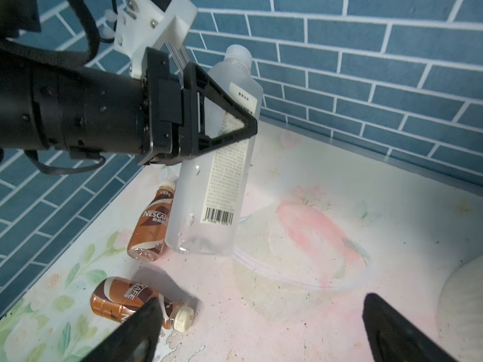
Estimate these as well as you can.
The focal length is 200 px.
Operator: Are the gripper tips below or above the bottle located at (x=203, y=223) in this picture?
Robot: below
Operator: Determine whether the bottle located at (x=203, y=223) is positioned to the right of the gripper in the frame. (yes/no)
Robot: no
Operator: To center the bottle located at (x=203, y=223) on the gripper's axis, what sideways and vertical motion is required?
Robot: 5.1cm left / 2.3cm down
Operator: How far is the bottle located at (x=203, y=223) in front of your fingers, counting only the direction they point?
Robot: 9.1cm
